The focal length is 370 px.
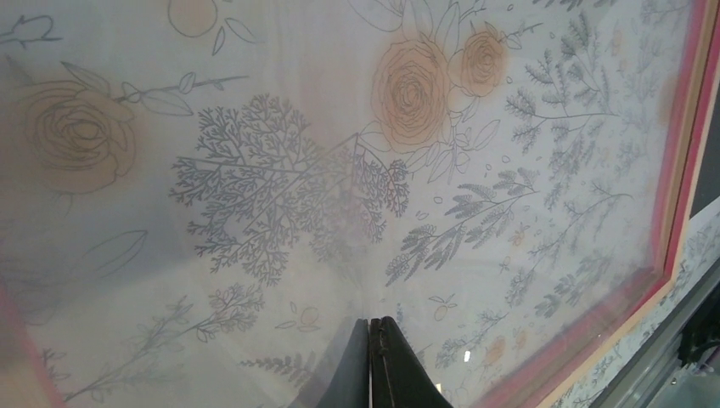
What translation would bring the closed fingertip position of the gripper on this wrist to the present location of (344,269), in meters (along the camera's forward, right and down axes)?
(0.044, -0.008, -0.009)

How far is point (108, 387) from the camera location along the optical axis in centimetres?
10.2

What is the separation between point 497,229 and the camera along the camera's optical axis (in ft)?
0.624

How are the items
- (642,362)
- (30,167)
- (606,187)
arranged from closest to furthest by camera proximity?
(30,167) < (606,187) < (642,362)

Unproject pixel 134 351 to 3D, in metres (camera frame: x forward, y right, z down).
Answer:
(0.104, -0.065, 0.042)

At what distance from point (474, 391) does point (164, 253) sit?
0.192 meters

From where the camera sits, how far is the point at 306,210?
0.410 ft

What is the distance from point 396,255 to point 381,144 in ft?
0.156

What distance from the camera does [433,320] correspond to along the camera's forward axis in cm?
17.8

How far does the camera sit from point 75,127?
0.279 feet

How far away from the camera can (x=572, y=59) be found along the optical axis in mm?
193

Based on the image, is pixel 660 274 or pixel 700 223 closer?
pixel 660 274

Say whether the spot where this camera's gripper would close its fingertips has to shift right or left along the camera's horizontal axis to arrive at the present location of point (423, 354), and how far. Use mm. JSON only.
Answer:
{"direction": "right", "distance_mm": 28}

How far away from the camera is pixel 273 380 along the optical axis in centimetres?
13.3

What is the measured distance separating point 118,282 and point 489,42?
16.0 centimetres

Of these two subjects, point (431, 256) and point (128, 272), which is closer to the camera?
point (128, 272)

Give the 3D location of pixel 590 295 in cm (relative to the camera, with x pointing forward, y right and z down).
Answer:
(28.0, 17.6, 7.1)

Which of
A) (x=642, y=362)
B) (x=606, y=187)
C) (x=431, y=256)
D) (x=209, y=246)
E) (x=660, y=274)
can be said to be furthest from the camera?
(x=642, y=362)

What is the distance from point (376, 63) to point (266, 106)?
0.043 meters

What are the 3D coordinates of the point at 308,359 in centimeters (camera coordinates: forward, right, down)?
(14.0, -2.0, 6.0)

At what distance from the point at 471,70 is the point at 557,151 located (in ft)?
0.286

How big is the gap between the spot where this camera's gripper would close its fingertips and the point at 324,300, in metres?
0.045

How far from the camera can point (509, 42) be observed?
163 millimetres

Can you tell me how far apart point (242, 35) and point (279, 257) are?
69 millimetres

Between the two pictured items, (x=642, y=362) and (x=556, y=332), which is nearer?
(x=556, y=332)

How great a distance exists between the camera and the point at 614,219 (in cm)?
27.2

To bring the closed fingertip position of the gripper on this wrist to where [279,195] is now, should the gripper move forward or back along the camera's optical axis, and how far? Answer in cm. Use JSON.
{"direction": "forward", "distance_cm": 2.3}
